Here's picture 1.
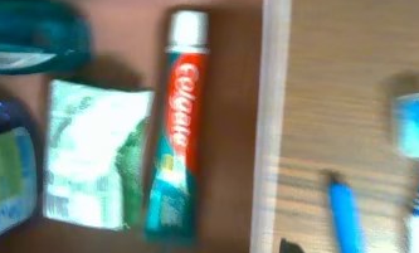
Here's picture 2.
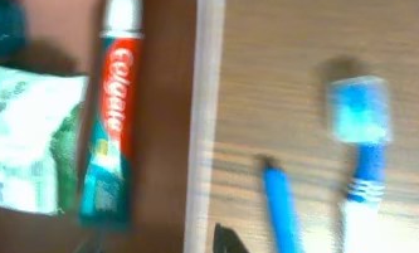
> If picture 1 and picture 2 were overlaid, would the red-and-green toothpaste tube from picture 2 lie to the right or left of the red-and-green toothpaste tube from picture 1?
left
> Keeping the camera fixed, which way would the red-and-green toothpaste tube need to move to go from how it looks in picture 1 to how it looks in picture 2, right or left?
left
